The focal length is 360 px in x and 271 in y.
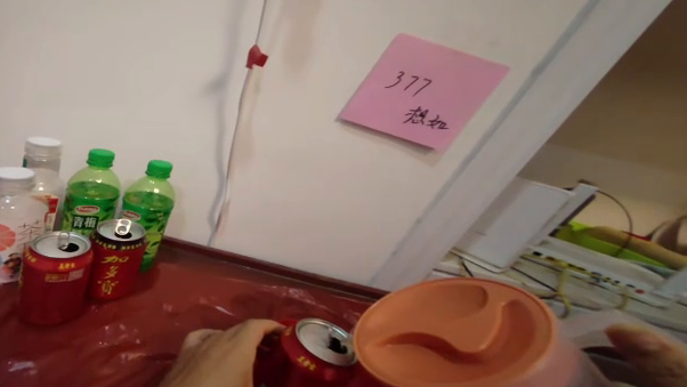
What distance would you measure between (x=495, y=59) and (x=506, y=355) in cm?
41.5

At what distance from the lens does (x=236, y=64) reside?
1.428 feet

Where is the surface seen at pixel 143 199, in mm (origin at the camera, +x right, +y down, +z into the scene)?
(-255, 12, 419)

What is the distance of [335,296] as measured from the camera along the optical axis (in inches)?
22.27

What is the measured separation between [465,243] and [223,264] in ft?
1.313

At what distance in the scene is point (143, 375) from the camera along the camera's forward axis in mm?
292

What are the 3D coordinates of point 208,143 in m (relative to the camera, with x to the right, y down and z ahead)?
(-0.183, -0.092, 0.474)

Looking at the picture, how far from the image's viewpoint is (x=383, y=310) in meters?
0.312

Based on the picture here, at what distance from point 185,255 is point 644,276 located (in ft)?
2.674

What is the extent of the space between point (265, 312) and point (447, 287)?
25.0 centimetres

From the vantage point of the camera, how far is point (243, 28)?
1.376ft

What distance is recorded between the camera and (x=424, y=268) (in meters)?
0.639

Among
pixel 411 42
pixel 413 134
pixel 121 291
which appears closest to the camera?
pixel 121 291

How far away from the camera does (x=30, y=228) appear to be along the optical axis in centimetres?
29.1

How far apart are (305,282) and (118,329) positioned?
297 millimetres

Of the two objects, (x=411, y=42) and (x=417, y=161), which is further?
(x=417, y=161)

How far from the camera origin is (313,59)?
0.453m

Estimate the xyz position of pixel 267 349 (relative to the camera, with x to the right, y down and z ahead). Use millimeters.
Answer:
(-69, 189, 330)

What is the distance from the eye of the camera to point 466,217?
2.004 ft

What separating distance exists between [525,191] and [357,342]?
1.526 feet

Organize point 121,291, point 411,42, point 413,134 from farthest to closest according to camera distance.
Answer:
point 413,134 > point 411,42 > point 121,291

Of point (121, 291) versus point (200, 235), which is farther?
point (200, 235)
